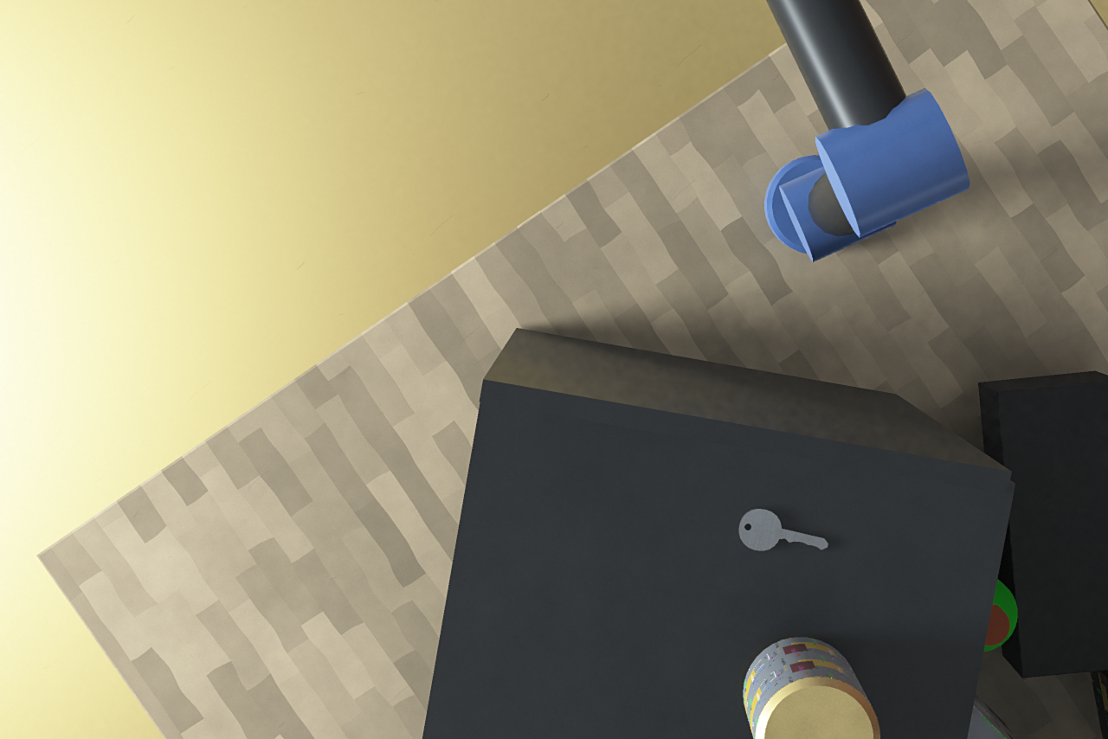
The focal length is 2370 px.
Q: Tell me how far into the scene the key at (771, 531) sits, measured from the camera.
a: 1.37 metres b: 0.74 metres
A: a
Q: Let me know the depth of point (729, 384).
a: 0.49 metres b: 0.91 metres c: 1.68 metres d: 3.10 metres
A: c
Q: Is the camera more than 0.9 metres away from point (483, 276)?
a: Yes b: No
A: a
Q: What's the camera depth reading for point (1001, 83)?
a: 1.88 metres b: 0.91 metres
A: a
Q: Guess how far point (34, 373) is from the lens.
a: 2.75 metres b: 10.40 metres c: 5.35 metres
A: a
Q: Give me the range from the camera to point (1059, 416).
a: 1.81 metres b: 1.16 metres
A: a
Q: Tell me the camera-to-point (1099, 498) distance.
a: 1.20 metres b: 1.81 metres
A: b
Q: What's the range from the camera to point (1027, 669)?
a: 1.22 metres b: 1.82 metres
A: b
